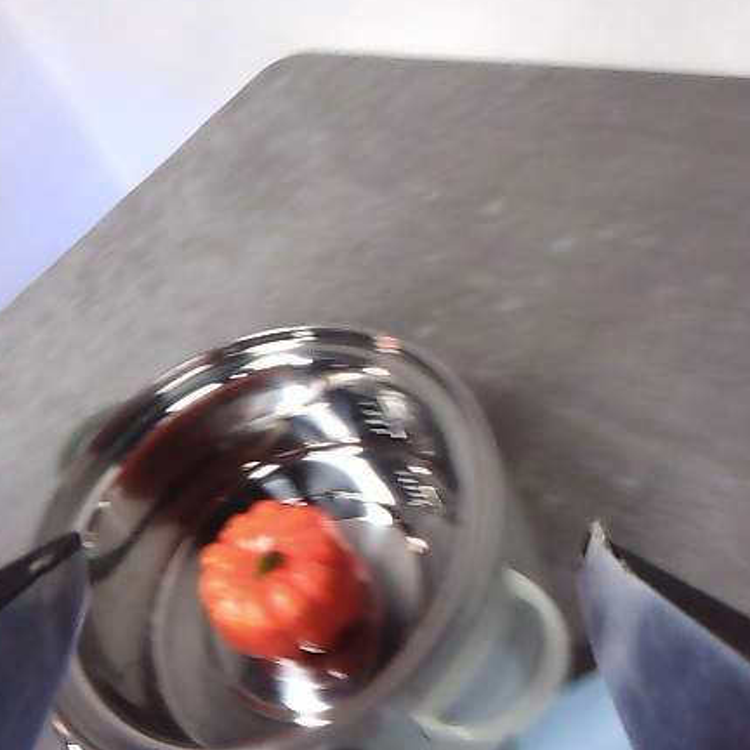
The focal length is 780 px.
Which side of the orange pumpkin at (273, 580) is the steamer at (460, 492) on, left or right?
Right.
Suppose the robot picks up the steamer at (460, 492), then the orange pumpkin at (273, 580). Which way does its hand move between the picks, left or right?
Left.
